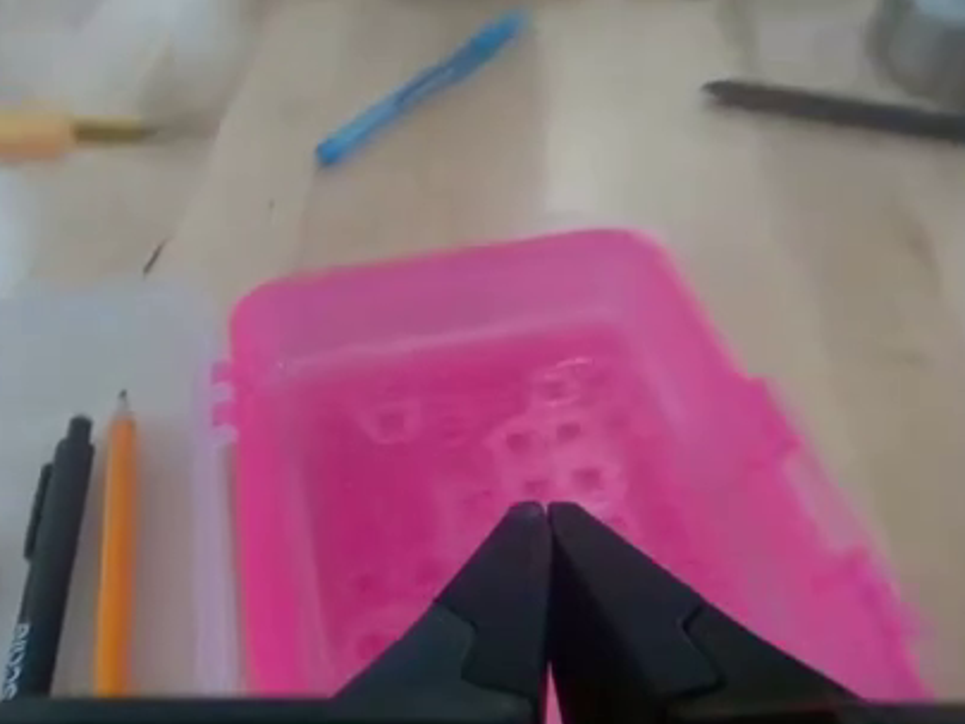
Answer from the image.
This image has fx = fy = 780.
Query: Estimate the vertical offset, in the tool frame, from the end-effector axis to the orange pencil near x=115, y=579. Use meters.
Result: 0.051 m down
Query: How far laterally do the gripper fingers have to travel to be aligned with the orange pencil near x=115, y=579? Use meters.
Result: 0.103 m to the left
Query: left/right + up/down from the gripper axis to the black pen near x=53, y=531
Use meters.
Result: 0.122 m to the left and 0.043 m down
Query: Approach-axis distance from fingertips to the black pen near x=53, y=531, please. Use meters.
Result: 0.082 m
